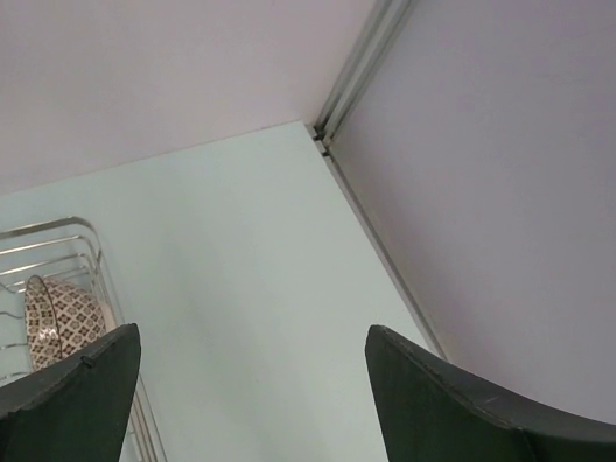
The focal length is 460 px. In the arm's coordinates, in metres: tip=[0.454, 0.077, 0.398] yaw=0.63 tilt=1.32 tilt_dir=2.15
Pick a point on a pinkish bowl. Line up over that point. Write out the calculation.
Pinkish bowl: at (54, 321)
Spot straight below the gripper: (191, 436)
Gap right in the image ≈ -0.134 m
Gap up in the image ≈ 0.088 m
Image right, in the arm's axes = (cos(yaw), sin(yaw)) = (cos(0.63), sin(0.63)) = (0.808, 0.589)
Image up, in the arm's axes = (-sin(yaw), cos(yaw)) = (-0.589, 0.808)
Move = gap right × image right + gap up × image up = -0.134 × (0.808, 0.589) + 0.088 × (-0.589, 0.808) = (-0.160, -0.008) m
New position = tip + move = (0.454, 0.077) + (-0.160, -0.008) = (0.294, 0.069) m
Distance to move = √((-0.160)² + (-0.008)²) = 0.160 m
Lined up before the move (within 0.02 m)? 0.160 ≥ 0.02, so no
